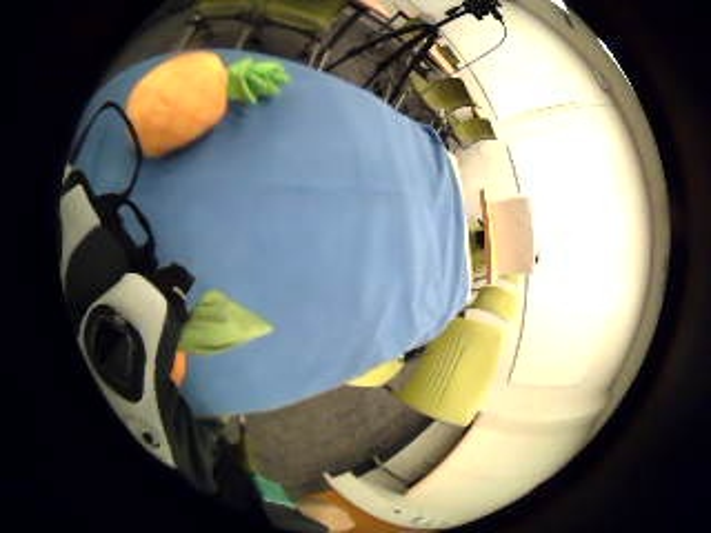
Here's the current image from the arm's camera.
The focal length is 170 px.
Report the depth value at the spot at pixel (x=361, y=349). 20.3 centimeters
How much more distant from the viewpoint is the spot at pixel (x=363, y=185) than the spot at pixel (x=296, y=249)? 5.3 centimeters
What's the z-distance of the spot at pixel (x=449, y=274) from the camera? 35.3 centimeters
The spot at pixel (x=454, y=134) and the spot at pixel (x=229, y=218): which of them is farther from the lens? The spot at pixel (x=454, y=134)
